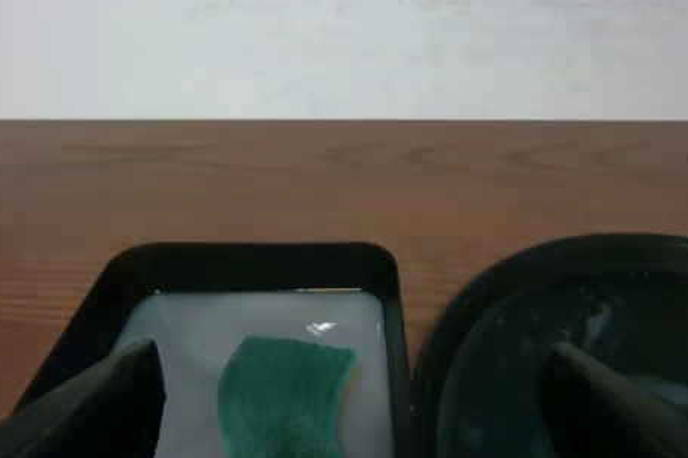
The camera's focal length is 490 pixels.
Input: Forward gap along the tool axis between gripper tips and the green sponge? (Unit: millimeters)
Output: 111
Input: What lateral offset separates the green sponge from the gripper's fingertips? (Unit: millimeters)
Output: left by 35
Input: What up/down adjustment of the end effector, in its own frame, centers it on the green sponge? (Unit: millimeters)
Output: down by 122
